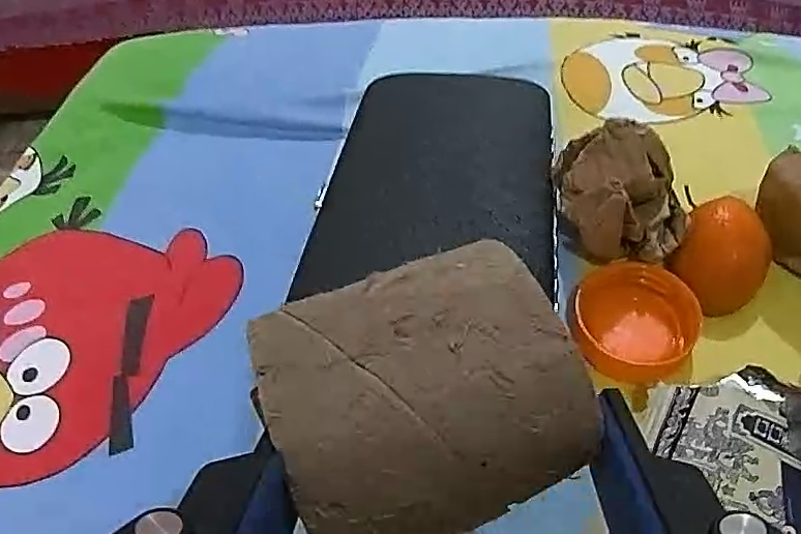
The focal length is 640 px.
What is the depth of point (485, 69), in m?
0.300
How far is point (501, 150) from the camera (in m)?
0.236
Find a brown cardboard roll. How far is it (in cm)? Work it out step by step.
Location: (427, 395)
Edge pixels: (283, 455), (573, 346)
Size in pixels = sqrt((573 - 283)^2 + (455 - 346)^2) = 310 px
Actual size: about 5.2 cm
Distance = focal length * actual size / size in pixels = 640 * 5.2 / 310 = 10.7 cm
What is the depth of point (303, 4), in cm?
97.8
